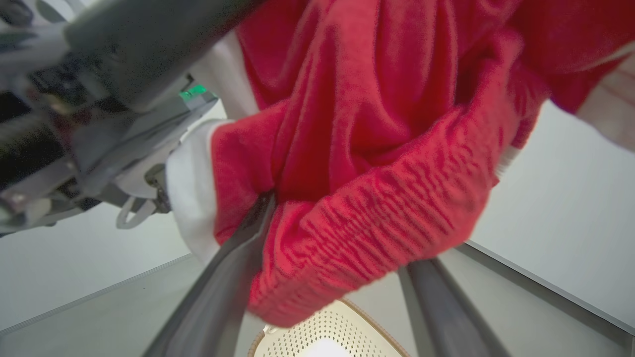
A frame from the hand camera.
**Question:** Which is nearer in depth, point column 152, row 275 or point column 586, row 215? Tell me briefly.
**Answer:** point column 586, row 215

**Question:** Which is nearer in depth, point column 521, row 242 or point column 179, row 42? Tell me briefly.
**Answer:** point column 179, row 42

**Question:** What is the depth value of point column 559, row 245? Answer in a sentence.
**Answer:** It's roughly 0.576 meters from the lens.

